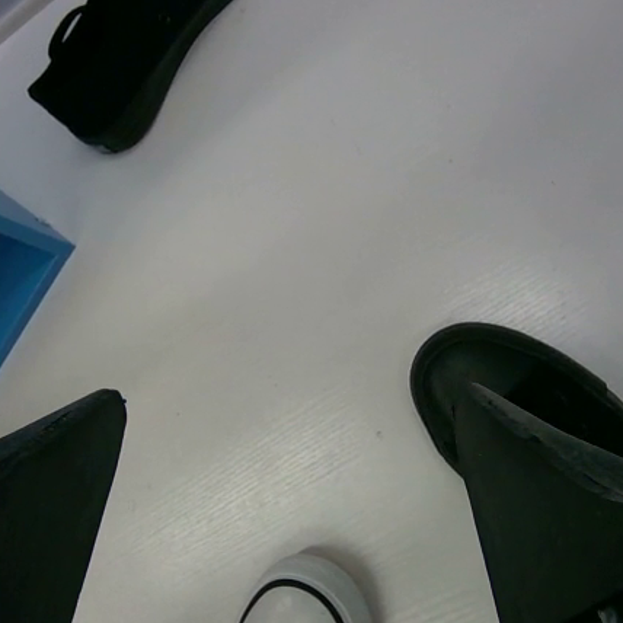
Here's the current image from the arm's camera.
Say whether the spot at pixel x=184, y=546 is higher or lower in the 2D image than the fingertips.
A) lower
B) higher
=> A
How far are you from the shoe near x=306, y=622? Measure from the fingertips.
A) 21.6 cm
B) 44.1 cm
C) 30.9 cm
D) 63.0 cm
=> A
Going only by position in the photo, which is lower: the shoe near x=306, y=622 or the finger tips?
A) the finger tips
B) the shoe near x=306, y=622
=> B
